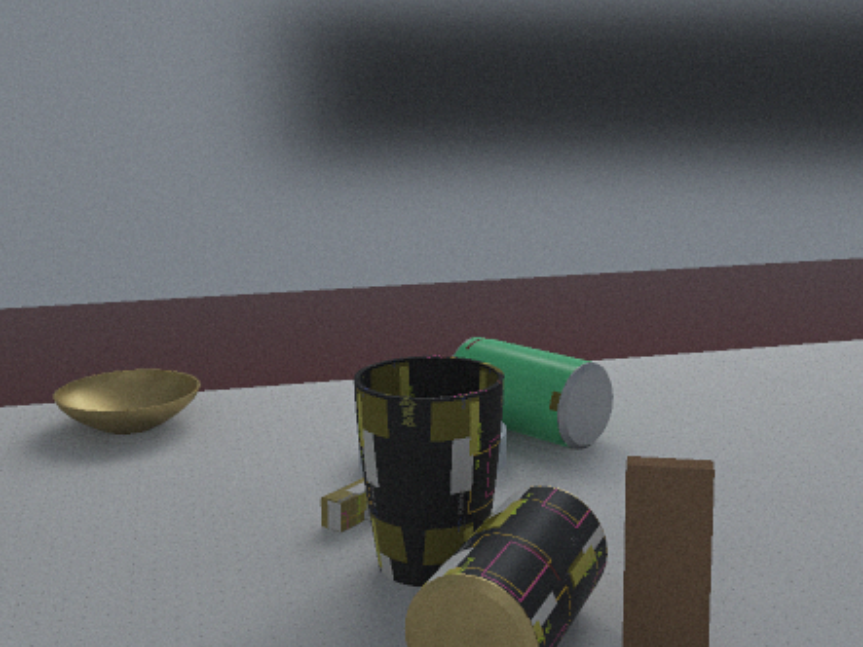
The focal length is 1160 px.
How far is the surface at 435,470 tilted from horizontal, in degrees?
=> 85°
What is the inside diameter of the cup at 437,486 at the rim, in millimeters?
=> 80 millimeters
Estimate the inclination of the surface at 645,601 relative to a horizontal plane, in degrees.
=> 90°
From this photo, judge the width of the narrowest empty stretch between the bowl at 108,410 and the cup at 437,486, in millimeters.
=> 260 millimeters
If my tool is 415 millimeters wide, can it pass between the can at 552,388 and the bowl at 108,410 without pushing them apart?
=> No
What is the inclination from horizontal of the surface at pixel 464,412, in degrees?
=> 88°
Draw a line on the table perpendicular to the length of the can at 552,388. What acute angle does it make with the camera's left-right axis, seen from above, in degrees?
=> 45°
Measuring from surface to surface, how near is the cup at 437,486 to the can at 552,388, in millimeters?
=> 153 millimeters
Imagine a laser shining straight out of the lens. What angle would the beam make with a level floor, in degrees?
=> 14°
